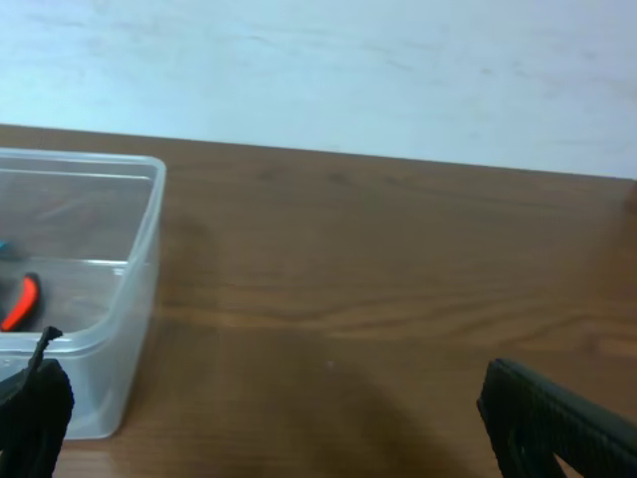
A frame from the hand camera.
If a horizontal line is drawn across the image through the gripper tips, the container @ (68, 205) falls above it.
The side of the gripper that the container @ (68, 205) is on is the left.
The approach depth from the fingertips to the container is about 0.251 meters.
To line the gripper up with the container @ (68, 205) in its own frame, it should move 0.165 meters to the left and 0.048 meters down.
